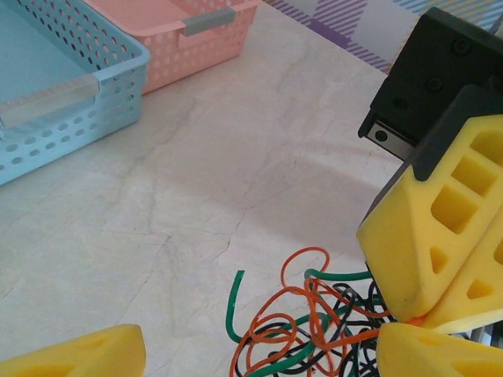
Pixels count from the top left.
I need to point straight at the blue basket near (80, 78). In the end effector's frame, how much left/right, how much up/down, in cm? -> The in-plane displacement from the gripper axis to the blue basket near (80, 78) amounts to 14.4 cm to the left and 4.8 cm up.
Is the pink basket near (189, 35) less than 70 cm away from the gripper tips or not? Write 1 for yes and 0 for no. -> 1
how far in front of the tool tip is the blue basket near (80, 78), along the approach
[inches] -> Something like 9.0 in.
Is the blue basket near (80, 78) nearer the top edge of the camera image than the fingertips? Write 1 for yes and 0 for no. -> 1.
